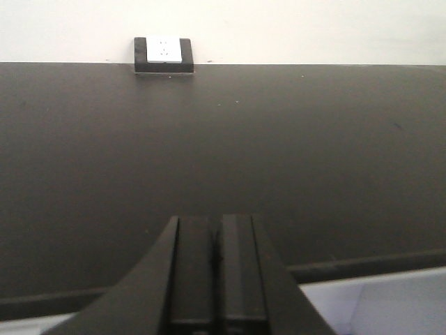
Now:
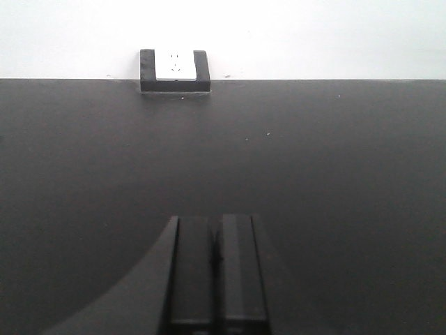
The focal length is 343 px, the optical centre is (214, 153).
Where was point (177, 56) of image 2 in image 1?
[165, 42]
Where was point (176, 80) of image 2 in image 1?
[165, 62]
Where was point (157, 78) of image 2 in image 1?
[149, 61]
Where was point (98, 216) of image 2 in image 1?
[103, 148]
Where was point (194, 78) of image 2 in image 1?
[180, 61]
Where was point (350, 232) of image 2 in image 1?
[287, 159]
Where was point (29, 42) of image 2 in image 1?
[40, 31]
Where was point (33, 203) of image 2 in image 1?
[54, 141]
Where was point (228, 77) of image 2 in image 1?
[210, 61]
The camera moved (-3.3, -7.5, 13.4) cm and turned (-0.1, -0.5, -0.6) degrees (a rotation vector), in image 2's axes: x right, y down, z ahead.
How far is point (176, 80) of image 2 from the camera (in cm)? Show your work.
In image 1: (165, 62)
Lens distortion: small
Corrected for the turn = (165, 62) rotated by (0.1, 0.5, 0.6) degrees = (169, 61)
Parallax in y = 61 - 80 = -19 px
Pixels from centre = 61 - 153 = -92 px
Depth = (focal length · move down - pixels from centre · move ahead) / parallax = (343 · (-7.5) - (-92) · 13.4) / (-19) = (-2572.5 - (-1232.8)) / (-19) = -1339.7 / (-19) = 70.5 cm
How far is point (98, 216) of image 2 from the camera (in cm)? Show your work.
In image 1: (103, 148)
Lens distortion: small
Corrected for the turn = (103, 148) rotated by (0.1, 0.5, 0.6) degrees = (106, 146)
Parallax in y = 146 - 216 = -70 px
Pixels from centre = 146 - 153 = -7 px
Depth = (focal length · move down - pixels from centre · move ahead) / parallax = (343 · (-7.5) - (-7) · 13.4) / (-70) = (-2572.5 - (-93.8)) / (-70) = -2478.7 / (-70) = 35.4 cm
